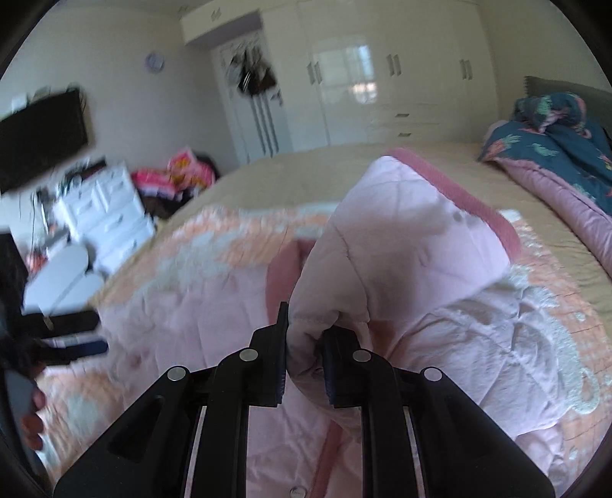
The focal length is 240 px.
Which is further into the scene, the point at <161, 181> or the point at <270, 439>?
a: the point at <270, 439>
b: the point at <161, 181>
b
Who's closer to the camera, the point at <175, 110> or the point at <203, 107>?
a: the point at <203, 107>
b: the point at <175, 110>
b
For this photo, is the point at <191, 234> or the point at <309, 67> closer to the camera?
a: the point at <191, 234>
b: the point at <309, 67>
a
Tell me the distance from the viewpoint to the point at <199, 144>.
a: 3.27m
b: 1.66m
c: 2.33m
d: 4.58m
c
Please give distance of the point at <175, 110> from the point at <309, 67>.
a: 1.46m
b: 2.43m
a
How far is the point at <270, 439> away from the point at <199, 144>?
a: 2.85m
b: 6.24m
a
